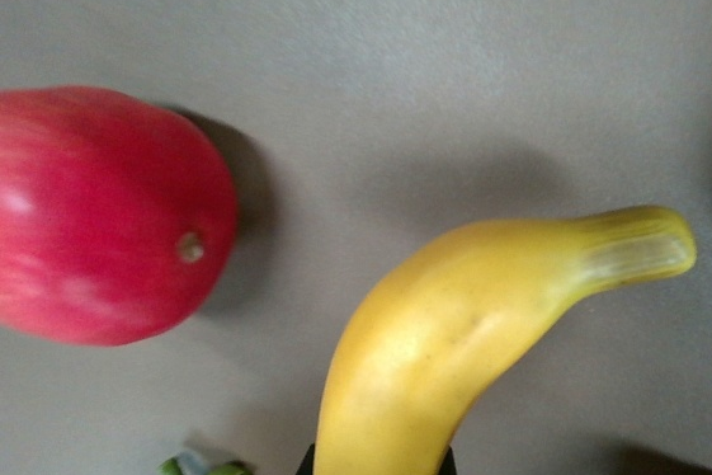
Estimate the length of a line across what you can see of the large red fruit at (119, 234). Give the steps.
Actual size ≈ 7.1 cm
Edge pixels: (119, 93), (119, 344)
Size in pixels = 344 - 93 = 251 px
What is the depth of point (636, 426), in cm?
17.8
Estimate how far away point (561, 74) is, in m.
0.142
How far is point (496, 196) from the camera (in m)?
0.158
